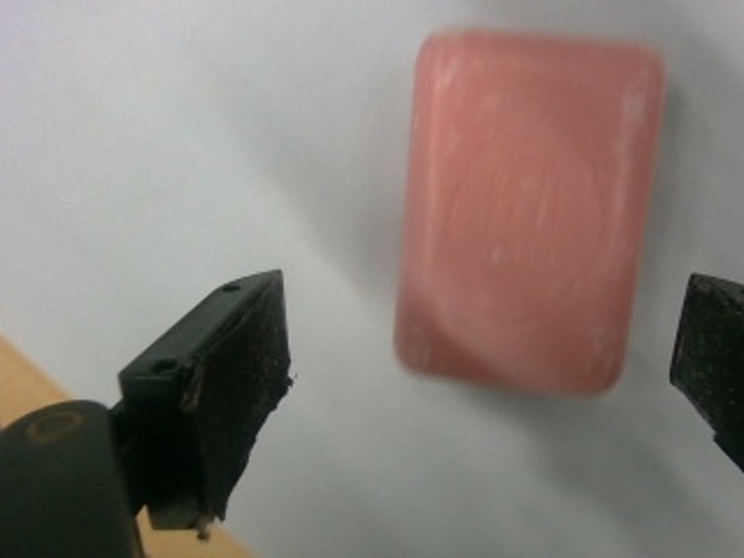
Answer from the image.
the pink soap bar span across: 51 mm
the pink soap bar longest dimension: 74 mm
depth at the pink soap bar: 103 mm
